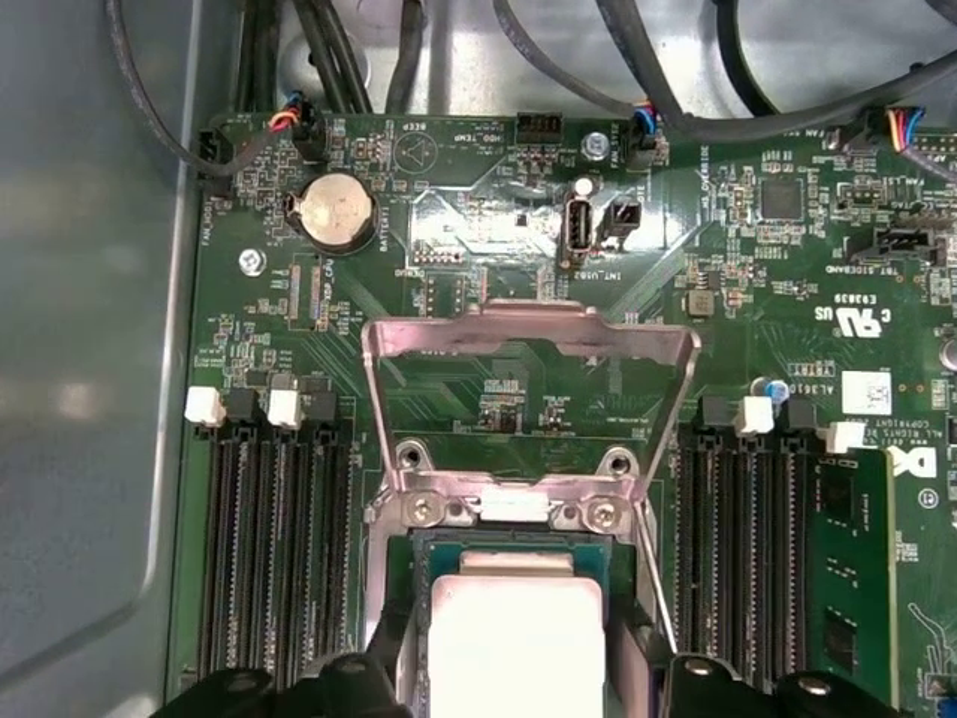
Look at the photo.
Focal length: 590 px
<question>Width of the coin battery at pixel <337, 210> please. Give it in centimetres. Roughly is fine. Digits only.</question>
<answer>2</answer>
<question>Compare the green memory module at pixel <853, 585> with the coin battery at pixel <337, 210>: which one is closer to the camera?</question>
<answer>green memory module</answer>
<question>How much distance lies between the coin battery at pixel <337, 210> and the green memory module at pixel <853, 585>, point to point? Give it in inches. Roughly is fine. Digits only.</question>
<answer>6</answer>
